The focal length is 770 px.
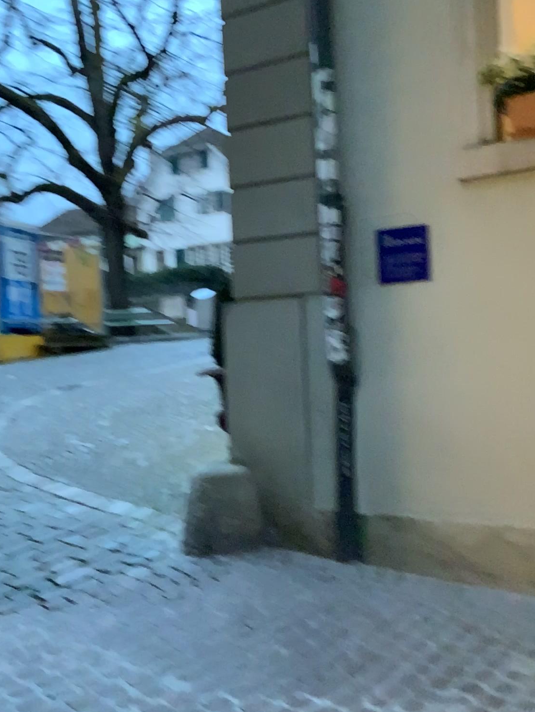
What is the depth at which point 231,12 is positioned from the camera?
14.0 feet

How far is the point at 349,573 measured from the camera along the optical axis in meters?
3.76

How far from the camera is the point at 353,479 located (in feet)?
13.1

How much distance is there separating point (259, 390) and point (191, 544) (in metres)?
0.90

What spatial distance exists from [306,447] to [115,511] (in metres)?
1.36

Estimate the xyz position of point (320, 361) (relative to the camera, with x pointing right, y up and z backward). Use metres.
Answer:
(0.28, -0.03, -4.04)

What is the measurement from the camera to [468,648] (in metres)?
2.96

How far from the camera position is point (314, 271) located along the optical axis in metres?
4.06

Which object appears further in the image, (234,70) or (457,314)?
(234,70)

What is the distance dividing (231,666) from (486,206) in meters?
2.30

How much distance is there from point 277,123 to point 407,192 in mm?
853

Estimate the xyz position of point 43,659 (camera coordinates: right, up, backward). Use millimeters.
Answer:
(-821, -1116, -2870)

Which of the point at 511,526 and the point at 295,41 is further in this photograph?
the point at 295,41

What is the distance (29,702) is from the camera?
2575mm

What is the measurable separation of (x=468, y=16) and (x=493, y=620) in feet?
9.04

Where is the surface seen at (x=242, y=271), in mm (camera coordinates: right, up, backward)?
(-144, 475, -4296)

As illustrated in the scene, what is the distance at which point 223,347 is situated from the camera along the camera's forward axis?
173 inches

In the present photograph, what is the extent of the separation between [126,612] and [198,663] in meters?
0.56

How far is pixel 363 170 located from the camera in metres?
3.89

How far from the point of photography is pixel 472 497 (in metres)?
3.70

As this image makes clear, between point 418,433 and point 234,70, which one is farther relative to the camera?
point 234,70
